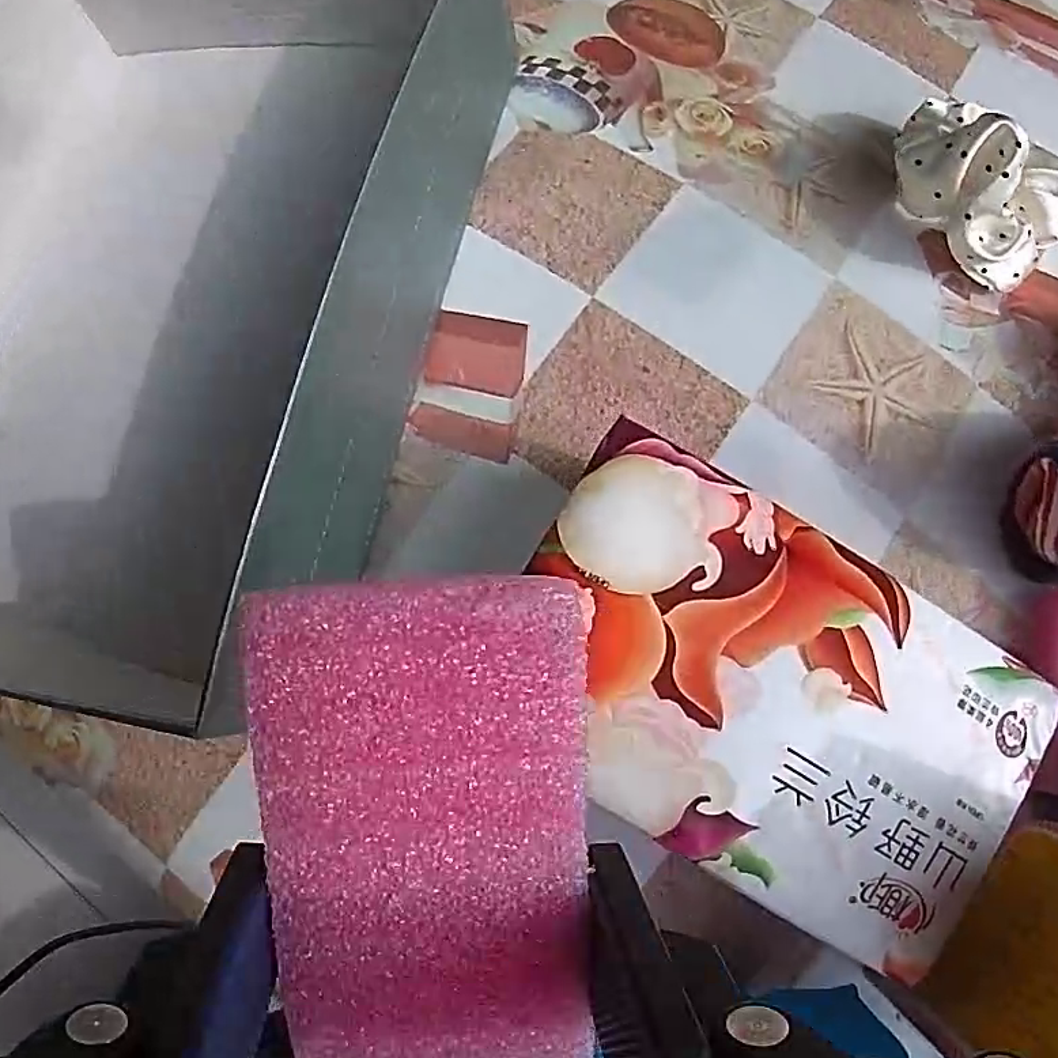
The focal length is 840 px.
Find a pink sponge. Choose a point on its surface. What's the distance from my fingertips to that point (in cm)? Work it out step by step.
Where the fingertips would meet: pixel (436, 881), depth ≈ 12.9 cm
Pink sponge: pixel (423, 811), depth ≈ 10.5 cm
Forward = object depth - fingertip depth = 10.5 - 12.9 = -2.4 cm
Right of the fingertips ≈ -0.2 cm
Down from the fingertips ≈ -1.6 cm
Total distance = sqrt(forward^2 + right^2 + down^2) = sqrt((-2.4)^2 + (-0.2)^2 + (-1.6)^2) = 2.9 cm
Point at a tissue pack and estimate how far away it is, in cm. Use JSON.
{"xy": [804, 729], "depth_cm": 19.4}
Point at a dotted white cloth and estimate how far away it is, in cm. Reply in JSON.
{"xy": [987, 192], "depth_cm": 20.3}
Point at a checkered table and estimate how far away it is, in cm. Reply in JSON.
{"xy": [831, 267], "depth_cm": 26.1}
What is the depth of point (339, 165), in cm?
29.3
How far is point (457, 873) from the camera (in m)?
0.106
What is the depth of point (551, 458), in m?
0.277
